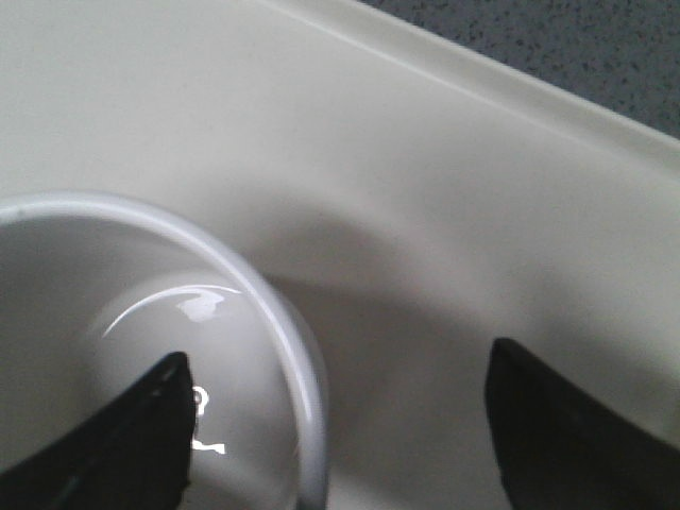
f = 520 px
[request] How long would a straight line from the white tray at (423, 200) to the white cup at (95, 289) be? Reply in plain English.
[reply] Straight-line distance, the white tray at (423, 200) to the white cup at (95, 289): 109 mm.
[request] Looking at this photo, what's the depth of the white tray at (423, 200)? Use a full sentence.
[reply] The image puts the white tray at (423, 200) at a depth of 182 mm.
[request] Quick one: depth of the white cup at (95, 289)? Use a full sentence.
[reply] The estimated depth of the white cup at (95, 289) from the camera is 157 mm.
